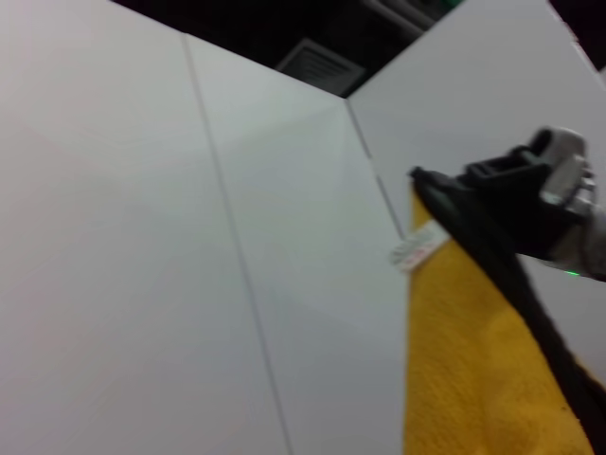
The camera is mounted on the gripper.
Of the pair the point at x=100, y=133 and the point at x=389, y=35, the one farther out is the point at x=389, y=35.
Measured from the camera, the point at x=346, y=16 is 245.2 centimetres away.
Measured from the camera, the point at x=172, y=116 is 75.2 centimetres away.
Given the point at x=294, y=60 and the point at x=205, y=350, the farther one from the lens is the point at x=294, y=60.
